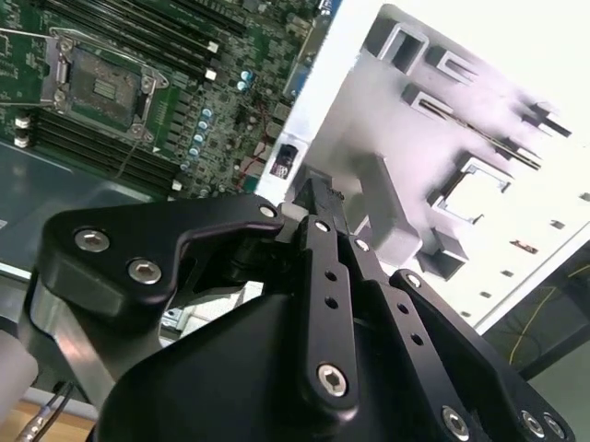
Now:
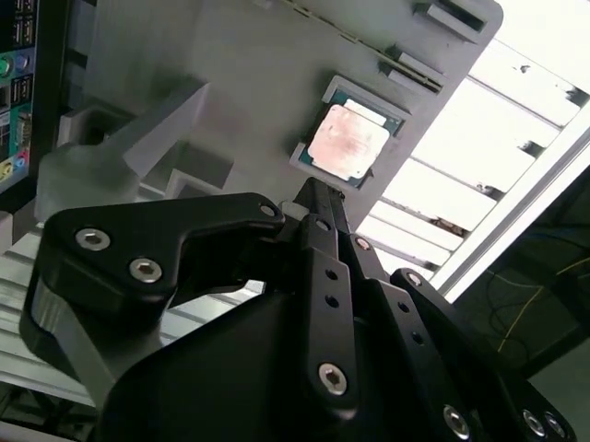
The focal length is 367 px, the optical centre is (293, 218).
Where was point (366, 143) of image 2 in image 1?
[483, 196]
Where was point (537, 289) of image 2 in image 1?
[551, 290]
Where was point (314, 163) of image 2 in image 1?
[447, 208]
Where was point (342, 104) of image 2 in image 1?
[473, 173]
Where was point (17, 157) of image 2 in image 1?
hidden
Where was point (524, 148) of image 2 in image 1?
[581, 196]
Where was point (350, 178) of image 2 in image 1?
[470, 218]
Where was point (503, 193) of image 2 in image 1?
[564, 225]
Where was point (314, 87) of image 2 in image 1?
[455, 161]
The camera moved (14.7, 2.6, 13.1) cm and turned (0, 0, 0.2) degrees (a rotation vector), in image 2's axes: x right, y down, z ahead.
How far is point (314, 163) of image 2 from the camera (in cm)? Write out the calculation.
In image 1: (447, 208)
Lens distortion: small
With the camera's turn undone = (447, 208) rotated by (0, 0, -0.2) degrees = (447, 207)
Shift in x = 447 - 314 = 133 px
Pixels from centre = 447 - 293 = 154 px
Depth = (focal length · move right - pixels from centre · move ahead) / shift = (367 · 14.7 - 154 · 13.1) / 133 = (5394.9 - 2017.4) / 133 = 3377.5 / 133 = 25.4 cm
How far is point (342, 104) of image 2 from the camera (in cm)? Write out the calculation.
In image 1: (473, 173)
Lens distortion: small
With the camera's turn undone = (473, 173) rotated by (0, 0, -0.2) degrees = (473, 172)
Shift in x = 473 - 342 = 131 px
Pixels from centre = 473 - 293 = 180 px
Depth = (focal length · move right - pixels from centre · move ahead) / shift = (367 · 14.7 - 180 · 13.1) / 131 = (5394.9 - 2358) / 131 = 3036.9 / 131 = 23.2 cm
